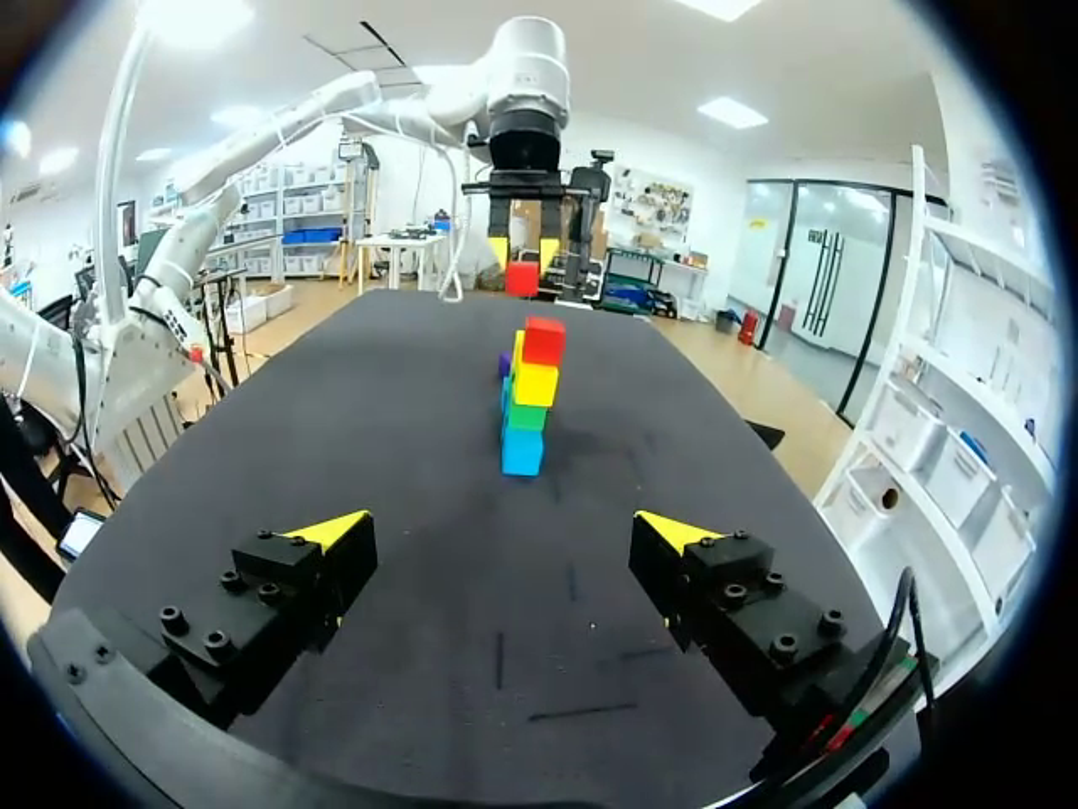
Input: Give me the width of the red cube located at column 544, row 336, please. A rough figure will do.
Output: 3cm.
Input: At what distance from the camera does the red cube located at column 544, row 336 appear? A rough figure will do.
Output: 27cm.
